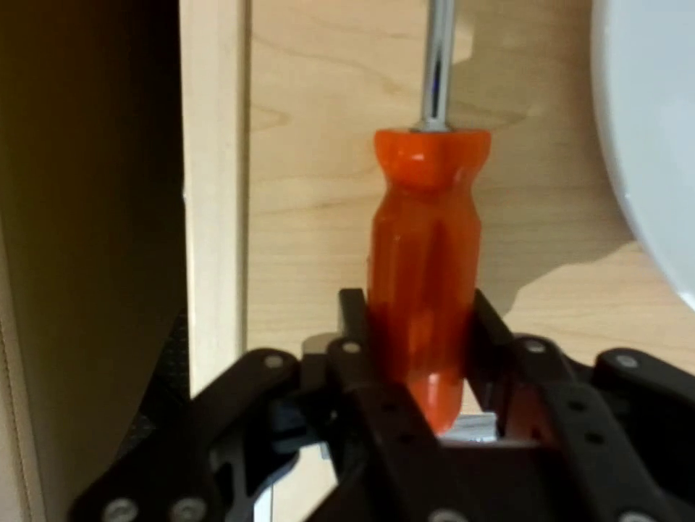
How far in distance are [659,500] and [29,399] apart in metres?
0.25

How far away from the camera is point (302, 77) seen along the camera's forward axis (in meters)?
0.15

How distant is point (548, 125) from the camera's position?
0.541 feet

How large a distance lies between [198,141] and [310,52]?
1.65 inches

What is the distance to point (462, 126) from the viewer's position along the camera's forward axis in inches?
6.41

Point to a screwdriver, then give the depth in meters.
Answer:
(426,225), 0.136 meters

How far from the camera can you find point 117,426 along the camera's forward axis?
382mm

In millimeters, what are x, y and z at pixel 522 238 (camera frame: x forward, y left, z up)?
(178, -57, 7)

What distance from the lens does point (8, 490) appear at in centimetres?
24.6

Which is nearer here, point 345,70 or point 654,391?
point 654,391

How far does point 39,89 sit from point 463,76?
18.4cm

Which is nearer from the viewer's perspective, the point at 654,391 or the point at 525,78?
the point at 654,391

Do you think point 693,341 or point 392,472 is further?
point 693,341

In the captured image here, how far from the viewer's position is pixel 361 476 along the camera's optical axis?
0.09 m

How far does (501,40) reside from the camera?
0.508 ft

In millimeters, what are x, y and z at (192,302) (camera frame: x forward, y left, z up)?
(175, 52, -14)

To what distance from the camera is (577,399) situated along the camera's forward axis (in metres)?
0.10

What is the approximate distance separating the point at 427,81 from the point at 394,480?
4.03 inches
